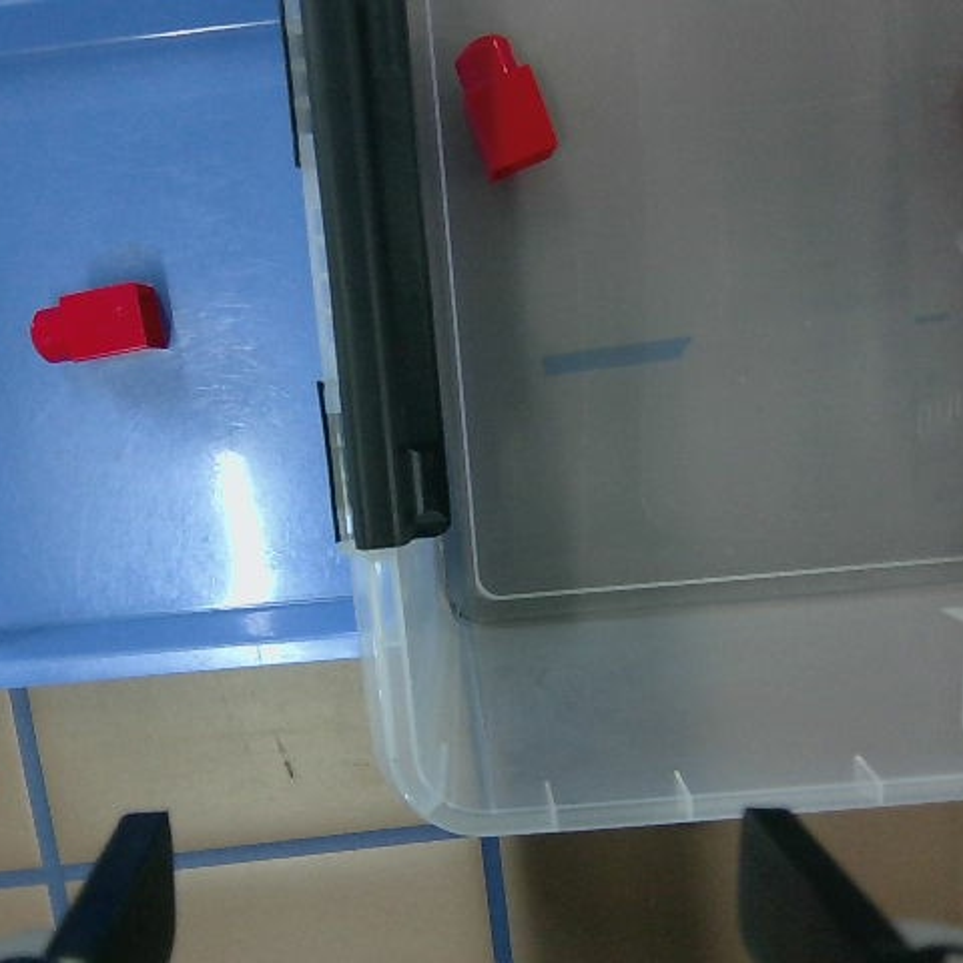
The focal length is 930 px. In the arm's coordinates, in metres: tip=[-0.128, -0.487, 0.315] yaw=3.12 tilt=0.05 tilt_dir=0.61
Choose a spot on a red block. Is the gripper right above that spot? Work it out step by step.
Red block: pixel (101, 322)
Going straight down, the gripper lands at: (440, 514)
Gap right in the image ≈ -0.160 m
Gap up in the image ≈ 0.098 m
Image right, in the arm's axes = (cos(yaw), sin(yaw)) = (cos(3.12), sin(3.12)) = (-1.000, 0.022)
Image up, in the arm's axes = (-sin(yaw), cos(yaw)) = (-0.022, -1.000)
Move = gap right · image right + gap up · image up = -0.160 · (-1.000, 0.022) + 0.098 · (-0.022, -1.000) = (0.158, -0.102) m
New position = tip + move = (-0.128, -0.487) + (0.158, -0.102) = (0.030, -0.589) m
Length of the move = √(0.158² + (-0.102)²) = 0.188 m
Lined up (within 0.02 m)? 0.188 ≥ 0.02, so no
